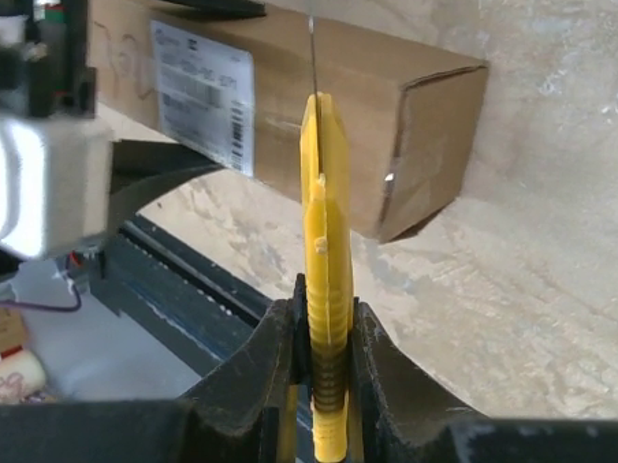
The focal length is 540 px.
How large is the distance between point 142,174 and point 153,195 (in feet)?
0.04

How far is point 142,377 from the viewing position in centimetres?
66.4

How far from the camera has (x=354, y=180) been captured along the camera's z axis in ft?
0.74

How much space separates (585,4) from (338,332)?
0.18m

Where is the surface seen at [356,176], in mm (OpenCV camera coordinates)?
(20, -23, 224)

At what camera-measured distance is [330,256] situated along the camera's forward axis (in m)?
0.10

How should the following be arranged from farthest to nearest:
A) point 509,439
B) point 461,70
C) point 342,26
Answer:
point 342,26 → point 461,70 → point 509,439

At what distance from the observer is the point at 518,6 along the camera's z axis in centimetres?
22.7

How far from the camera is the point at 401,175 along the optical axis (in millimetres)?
218

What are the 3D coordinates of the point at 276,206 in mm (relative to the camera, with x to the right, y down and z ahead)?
(-23, -17, 386)

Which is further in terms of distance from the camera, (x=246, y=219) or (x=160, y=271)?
(x=160, y=271)

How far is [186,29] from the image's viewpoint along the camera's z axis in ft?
0.87

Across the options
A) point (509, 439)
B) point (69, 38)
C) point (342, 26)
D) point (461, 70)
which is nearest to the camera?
point (509, 439)

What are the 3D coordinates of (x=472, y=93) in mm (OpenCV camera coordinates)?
(73, -62, 240)

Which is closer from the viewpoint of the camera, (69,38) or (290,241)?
(69,38)

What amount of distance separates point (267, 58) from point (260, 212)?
0.17m

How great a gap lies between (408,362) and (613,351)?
20.6 cm

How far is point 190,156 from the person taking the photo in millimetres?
294

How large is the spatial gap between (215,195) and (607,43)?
0.30 metres

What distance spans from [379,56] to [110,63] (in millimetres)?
180

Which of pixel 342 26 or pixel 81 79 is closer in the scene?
pixel 81 79

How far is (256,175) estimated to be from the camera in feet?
0.89

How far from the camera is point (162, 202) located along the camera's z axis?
49.3 cm
